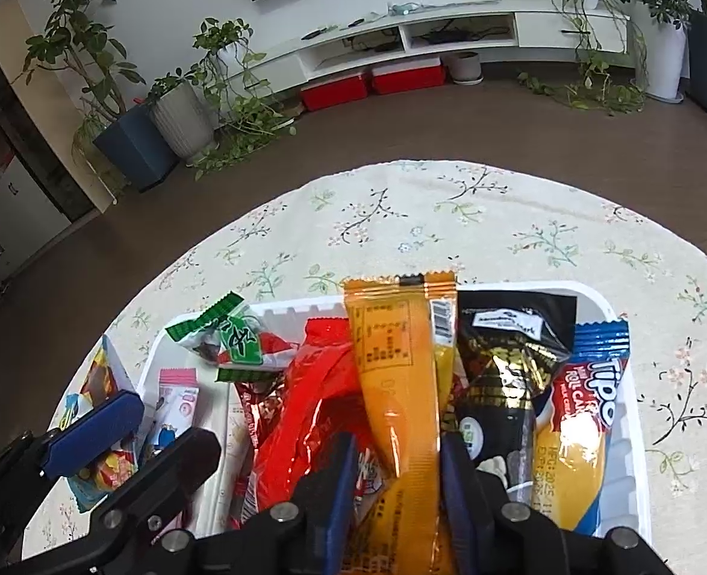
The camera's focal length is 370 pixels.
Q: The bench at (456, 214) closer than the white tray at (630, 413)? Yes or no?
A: no
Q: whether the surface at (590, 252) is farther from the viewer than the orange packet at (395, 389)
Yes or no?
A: yes
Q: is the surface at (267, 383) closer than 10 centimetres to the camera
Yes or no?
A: no
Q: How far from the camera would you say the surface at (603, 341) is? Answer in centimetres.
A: 12.6 centimetres or so.
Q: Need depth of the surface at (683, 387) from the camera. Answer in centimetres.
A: The camera is 12.3 centimetres from the surface at (683, 387).
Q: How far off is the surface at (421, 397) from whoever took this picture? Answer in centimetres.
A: Estimated at 10.8 centimetres.
